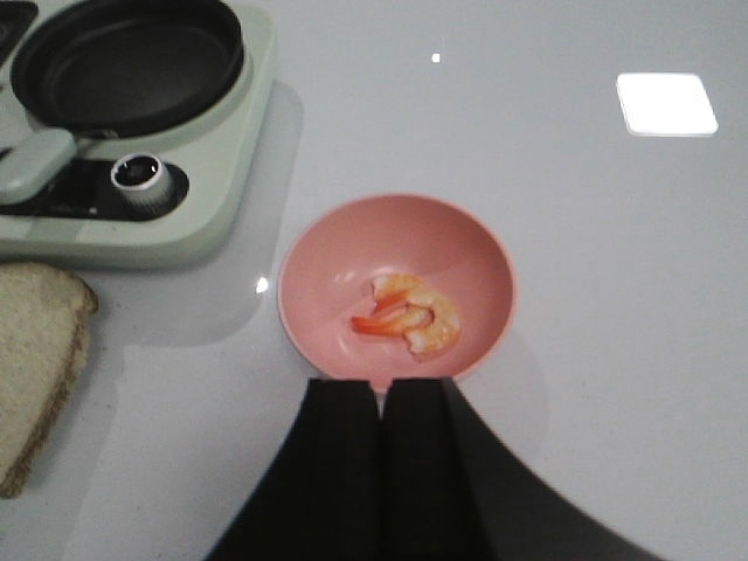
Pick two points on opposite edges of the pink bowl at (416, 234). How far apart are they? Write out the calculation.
Actual span ~ 13.4 cm
Edges: (281, 314), (511, 267)
Span in pixels = sqrt((511 - 281)**2 + (314 - 267)**2) = 235 px
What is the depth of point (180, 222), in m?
0.36
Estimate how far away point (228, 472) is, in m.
0.33
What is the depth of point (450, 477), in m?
0.09
